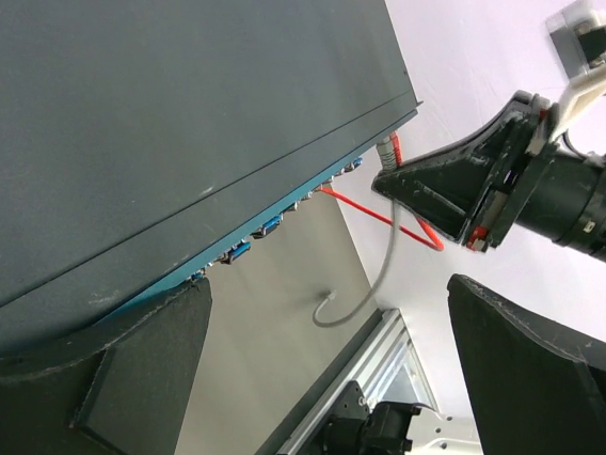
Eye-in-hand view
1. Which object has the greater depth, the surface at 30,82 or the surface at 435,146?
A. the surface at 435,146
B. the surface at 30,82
A
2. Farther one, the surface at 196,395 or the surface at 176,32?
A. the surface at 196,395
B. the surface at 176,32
A
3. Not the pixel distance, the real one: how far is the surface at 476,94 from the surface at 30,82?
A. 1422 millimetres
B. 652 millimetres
B
